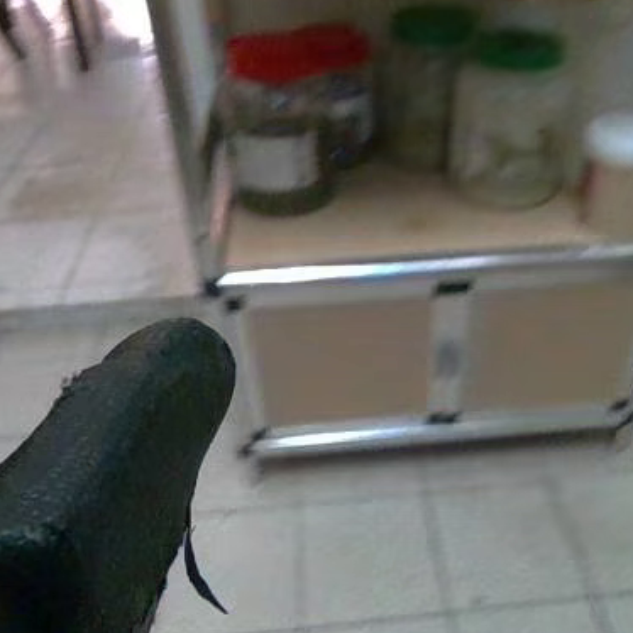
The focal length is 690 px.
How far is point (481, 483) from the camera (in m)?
1.00
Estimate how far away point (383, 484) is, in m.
1.00
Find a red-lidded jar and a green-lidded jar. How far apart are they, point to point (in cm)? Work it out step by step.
Red-lidded jar: at (276, 134), depth ≈ 82.5 cm
Green-lidded jar: at (430, 36), depth ≈ 87.1 cm
Offset in the image plane ≈ 23.2 cm
Depth offset = 87.1 - 82.5 = 4.6 cm
Total distance = √(offset in the image plane² + depth offset²) = √(23.2² + 4.6²) = 23.7 cm
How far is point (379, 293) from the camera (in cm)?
82.5
